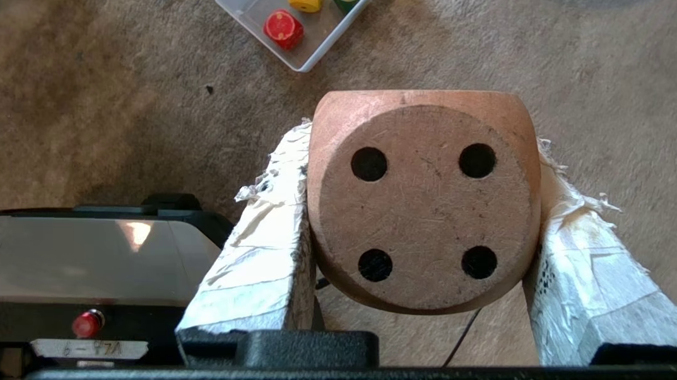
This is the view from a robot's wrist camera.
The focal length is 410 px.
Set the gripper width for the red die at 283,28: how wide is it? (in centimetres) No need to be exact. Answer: 6 centimetres
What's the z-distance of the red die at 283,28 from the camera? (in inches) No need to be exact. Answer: 25 inches
